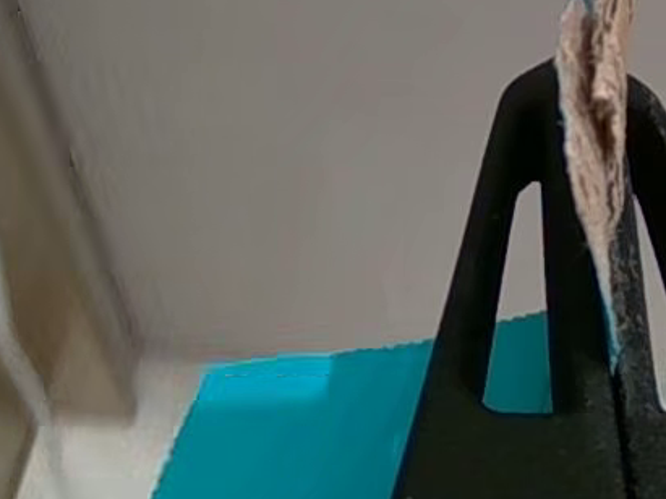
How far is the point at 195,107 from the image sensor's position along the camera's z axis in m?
0.50

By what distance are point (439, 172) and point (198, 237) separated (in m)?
0.16

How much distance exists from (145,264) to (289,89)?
8.37 inches

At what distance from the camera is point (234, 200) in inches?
22.59

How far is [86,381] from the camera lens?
734 mm

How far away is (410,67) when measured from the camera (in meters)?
0.46

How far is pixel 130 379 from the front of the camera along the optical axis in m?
0.83

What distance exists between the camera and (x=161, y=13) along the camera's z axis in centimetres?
44.2

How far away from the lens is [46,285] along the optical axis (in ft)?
2.01

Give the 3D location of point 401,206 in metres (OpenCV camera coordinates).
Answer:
(0.037, -0.023, 0.563)

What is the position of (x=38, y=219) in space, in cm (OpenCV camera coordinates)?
(-15.3, -1.7, 58.2)

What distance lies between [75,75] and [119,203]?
0.373ft

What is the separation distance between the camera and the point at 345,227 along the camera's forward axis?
23.13 inches

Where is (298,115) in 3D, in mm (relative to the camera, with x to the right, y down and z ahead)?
(-15, -63, 499)

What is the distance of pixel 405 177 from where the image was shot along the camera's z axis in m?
0.54
